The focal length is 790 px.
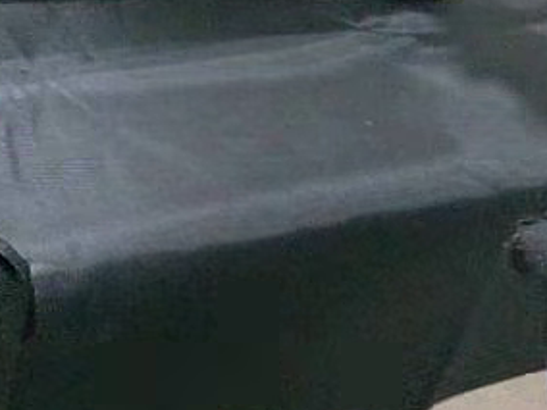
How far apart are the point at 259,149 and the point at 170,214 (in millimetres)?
43

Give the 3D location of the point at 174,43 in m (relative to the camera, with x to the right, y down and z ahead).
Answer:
(-0.037, -0.060, 0.286)

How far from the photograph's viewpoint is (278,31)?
12.03 inches

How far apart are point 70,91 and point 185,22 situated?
61mm

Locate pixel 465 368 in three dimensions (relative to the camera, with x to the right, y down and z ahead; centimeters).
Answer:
(7.7, 6.6, 32.1)

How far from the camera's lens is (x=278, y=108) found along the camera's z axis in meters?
0.273

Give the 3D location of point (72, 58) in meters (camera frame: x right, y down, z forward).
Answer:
(-0.071, -0.052, 0.269)

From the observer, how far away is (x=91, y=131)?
24.8cm

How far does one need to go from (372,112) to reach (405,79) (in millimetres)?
28

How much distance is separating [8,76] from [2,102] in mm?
13

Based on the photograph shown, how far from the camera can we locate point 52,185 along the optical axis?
229 millimetres

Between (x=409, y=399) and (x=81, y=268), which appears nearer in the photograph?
(x=81, y=268)

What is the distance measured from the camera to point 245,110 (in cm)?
26.8

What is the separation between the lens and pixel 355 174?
0.845 ft

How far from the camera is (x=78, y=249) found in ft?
0.710

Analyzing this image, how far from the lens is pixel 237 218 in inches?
9.25

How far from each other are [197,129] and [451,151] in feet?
0.293

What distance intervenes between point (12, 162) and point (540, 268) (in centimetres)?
17.5

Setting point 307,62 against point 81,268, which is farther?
point 307,62

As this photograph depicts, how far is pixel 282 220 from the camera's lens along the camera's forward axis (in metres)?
0.239
